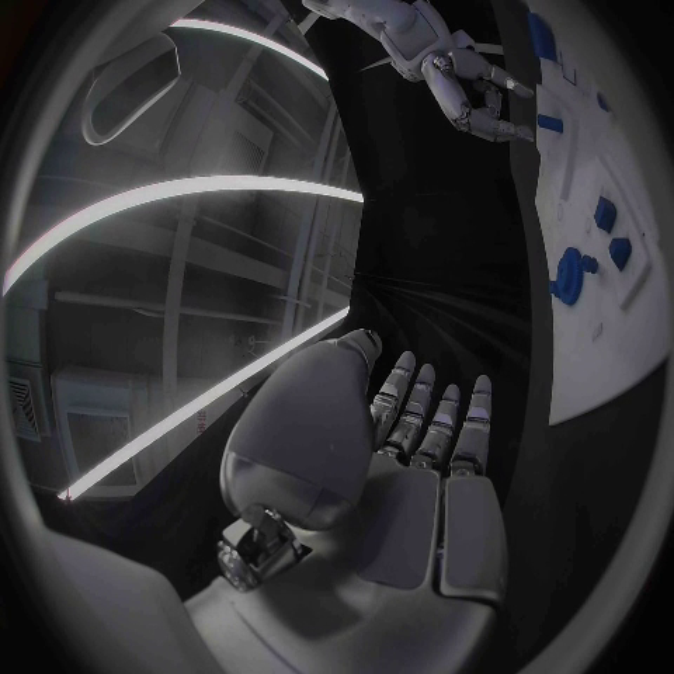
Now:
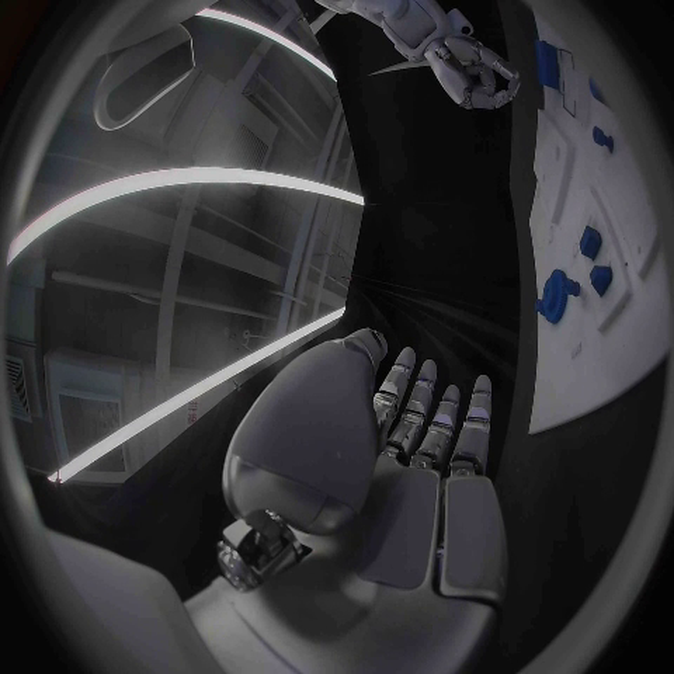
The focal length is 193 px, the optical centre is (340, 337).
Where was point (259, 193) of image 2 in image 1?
[257, 198]
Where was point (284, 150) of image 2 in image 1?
[280, 154]
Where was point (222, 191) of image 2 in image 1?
[221, 200]
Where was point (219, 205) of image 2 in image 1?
[218, 214]
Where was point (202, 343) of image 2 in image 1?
[208, 352]
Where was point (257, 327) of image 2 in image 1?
[262, 333]
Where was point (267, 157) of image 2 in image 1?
[264, 162]
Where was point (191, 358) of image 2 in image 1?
[198, 368]
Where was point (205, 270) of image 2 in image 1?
[208, 279]
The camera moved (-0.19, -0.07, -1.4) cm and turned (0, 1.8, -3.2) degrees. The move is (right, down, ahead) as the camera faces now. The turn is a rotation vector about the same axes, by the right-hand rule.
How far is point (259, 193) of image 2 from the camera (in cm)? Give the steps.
Same point in image 1: (257, 198)
Lens distortion: too large to triangulate
Depth ≈ 195.3 cm
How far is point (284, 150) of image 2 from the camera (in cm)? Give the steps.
Same point in image 1: (280, 154)
Lens distortion: too large to triangulate
Depth ≈ 194.8 cm
